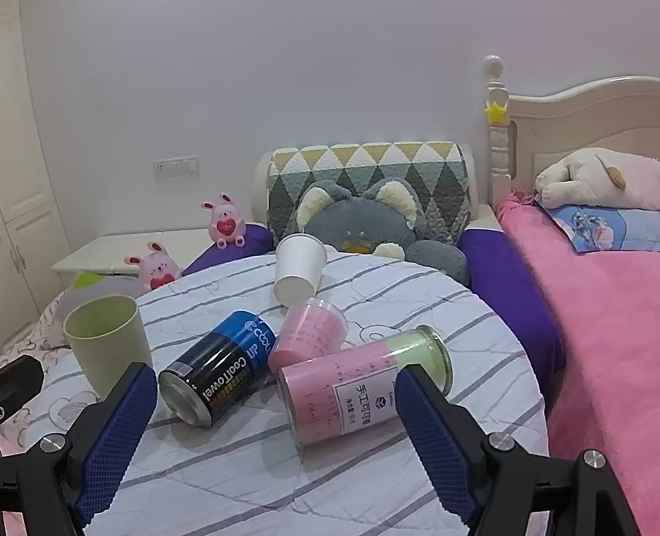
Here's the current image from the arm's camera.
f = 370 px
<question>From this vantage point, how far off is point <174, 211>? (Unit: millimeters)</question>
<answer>1570 mm</answer>
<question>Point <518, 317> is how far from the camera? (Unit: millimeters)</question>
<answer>615 mm</answer>
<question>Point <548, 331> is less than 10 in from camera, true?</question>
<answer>nope</answer>
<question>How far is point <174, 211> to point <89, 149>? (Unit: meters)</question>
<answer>0.599 m</answer>
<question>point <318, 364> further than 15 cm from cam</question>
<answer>yep</answer>
